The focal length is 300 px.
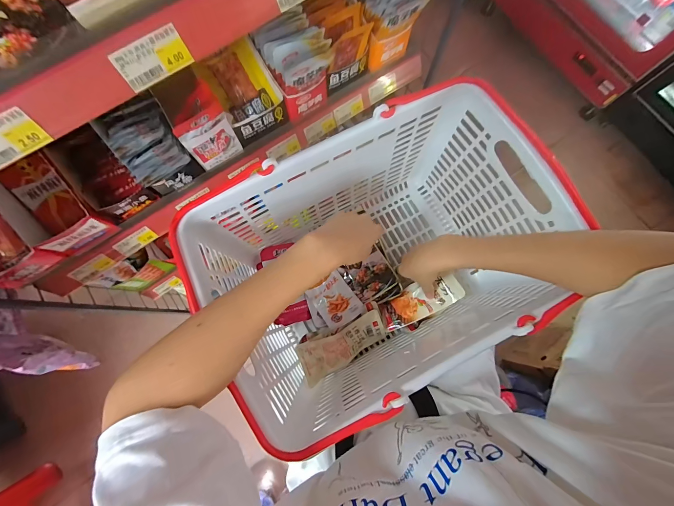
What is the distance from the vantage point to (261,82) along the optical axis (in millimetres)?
463

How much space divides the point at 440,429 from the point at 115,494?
285 millimetres

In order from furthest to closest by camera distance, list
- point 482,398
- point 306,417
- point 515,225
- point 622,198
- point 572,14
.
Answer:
point 622,198 → point 572,14 → point 482,398 → point 515,225 → point 306,417

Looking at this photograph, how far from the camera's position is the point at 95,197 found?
43.9cm

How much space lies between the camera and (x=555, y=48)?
1.112 metres

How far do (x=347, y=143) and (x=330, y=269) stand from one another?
0.170 m

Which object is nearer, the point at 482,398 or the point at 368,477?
the point at 368,477

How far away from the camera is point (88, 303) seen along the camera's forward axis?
541mm

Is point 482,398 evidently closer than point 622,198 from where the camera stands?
Yes

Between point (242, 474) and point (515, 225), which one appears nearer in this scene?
point (242, 474)

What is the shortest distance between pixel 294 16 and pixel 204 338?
0.407 m

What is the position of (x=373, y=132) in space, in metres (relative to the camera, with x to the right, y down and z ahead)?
(0.048, -0.158, 0.388)

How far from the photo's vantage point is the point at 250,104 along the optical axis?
46.4 centimetres

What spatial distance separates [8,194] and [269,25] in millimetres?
407

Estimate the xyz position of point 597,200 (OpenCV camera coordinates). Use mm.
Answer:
(1080, -218, 1229)

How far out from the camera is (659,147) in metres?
1.025

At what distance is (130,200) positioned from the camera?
42.8 centimetres

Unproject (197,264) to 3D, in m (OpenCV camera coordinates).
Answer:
(-0.164, 0.014, 0.349)

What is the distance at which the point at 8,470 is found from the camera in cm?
91.4

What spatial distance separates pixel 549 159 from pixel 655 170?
3.757 ft

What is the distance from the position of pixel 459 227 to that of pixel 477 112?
0.664 feet

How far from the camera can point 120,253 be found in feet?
1.567

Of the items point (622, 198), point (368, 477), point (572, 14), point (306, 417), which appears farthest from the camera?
point (622, 198)
